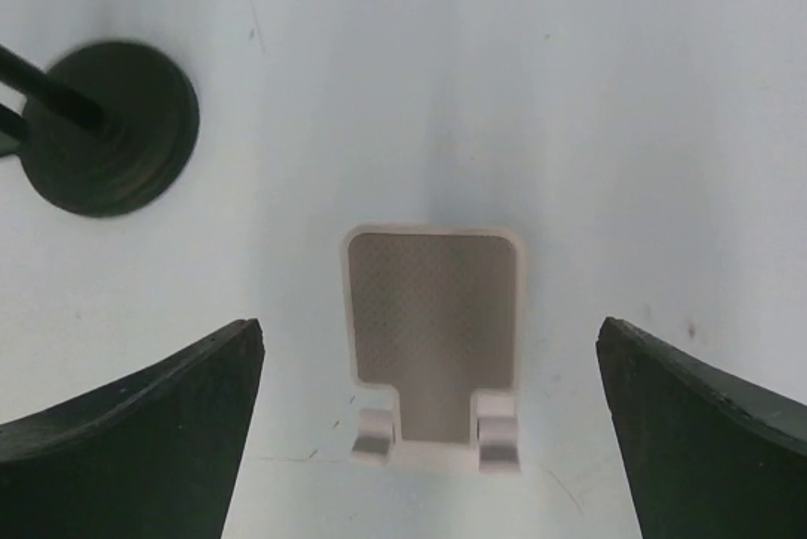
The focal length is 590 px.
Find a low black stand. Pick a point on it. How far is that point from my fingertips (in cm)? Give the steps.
Where the fingertips would meet: at (428, 332), depth ≈ 14.9 cm
Low black stand: at (103, 135), depth ≈ 33.9 cm
Forward = object depth − fingertip depth = 33.9 − 14.9 = 19.0 cm
Right of the fingertips ≈ -19.2 cm
Down from the fingertips ≈ -9.4 cm
Distance = √(forward² + right² + down²) = √(19.0² + (-19.2)² + (-9.4)²) = 28.6 cm
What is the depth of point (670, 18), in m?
0.33
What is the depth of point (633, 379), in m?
0.12
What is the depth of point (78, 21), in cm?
37.6
